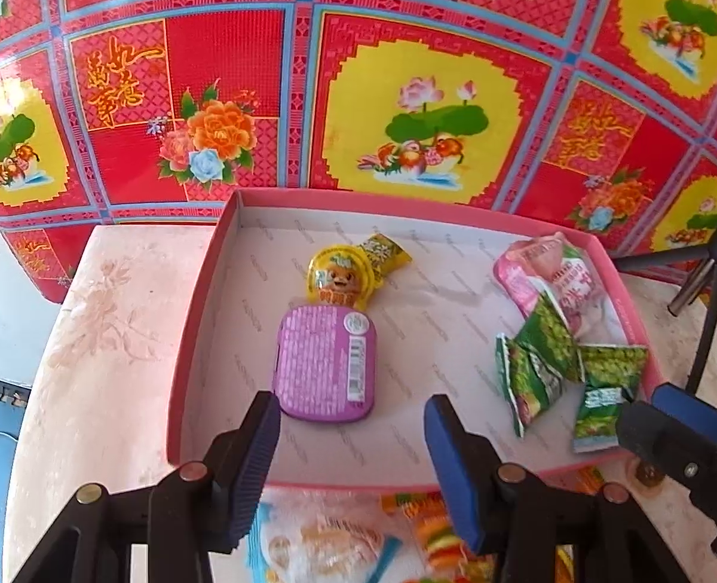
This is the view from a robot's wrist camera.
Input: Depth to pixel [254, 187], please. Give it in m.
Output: 0.22
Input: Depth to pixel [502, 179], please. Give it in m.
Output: 0.22
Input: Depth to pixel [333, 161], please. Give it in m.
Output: 0.21
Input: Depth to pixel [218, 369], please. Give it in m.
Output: 0.17
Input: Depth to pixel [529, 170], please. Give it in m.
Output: 0.22
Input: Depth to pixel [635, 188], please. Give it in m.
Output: 0.22
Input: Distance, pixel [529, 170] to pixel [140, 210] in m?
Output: 0.27
